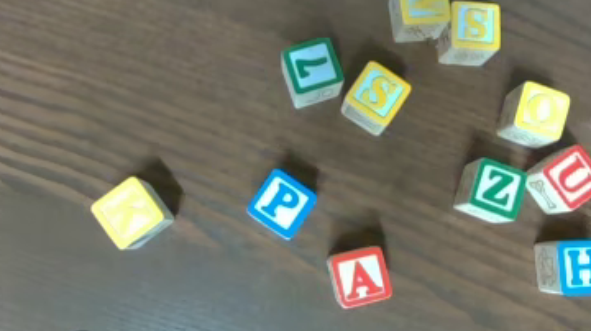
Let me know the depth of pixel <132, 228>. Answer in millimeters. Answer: 299 mm
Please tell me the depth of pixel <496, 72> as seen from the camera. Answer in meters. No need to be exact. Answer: 0.35 m
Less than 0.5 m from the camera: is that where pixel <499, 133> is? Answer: yes
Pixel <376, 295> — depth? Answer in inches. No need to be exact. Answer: 12 in
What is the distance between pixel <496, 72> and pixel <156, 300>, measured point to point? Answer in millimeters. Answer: 261 mm
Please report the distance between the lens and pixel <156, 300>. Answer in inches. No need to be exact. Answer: 13 in
